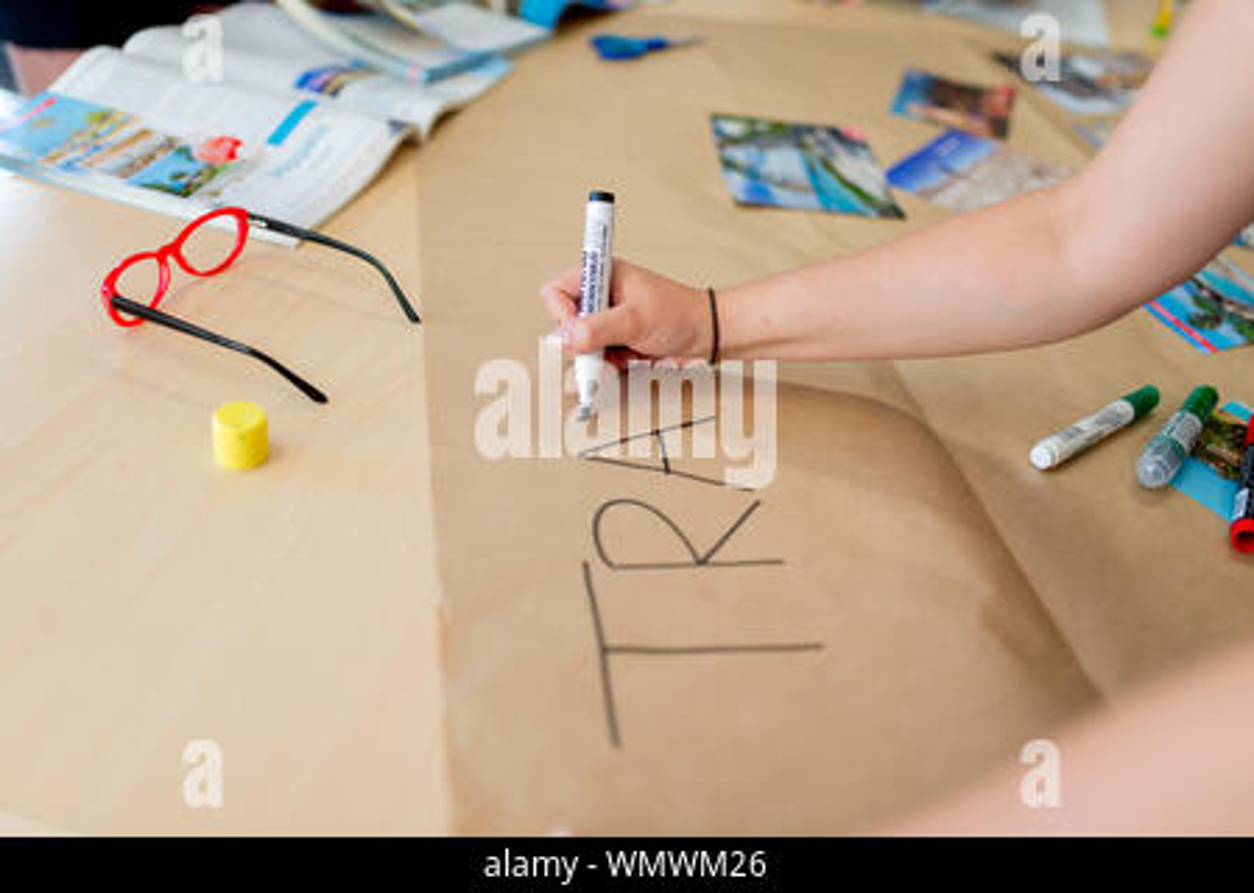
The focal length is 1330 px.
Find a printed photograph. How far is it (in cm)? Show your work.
Location: (802, 168)
Edges: (716, 143), (903, 213)
Size in pixels = sqrt((903 - 716)^2 + (213 - 143)^2) = 200 px
True size: about 14.3 cm
Distance = focal length * true size / size in pixels = 1330 * 14.3 / 200 = 95.1 cm
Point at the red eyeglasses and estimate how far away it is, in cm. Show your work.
Location: (210, 266)
Edges: (104, 277), (403, 291)
Size in pixels = sqrt((403 - 104)^2 + (291 - 277)^2) = 299 px
True size: about 17.0 cm
Distance = focal length * true size / size in pixels = 1330 * 17.0 / 299 = 75.6 cm
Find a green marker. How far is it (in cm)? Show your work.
Location: (1093, 428)
Edges: (1031, 461), (1157, 392)
Size in pixels = sqrt((1157 - 1031)^2 + (461 - 392)^2) = 144 px
True size: about 7.6 cm
Distance = focal length * true size / size in pixels = 1330 * 7.6 / 144 = 70.2 cm
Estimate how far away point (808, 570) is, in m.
0.61
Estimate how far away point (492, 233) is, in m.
0.82
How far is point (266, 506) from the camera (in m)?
0.61
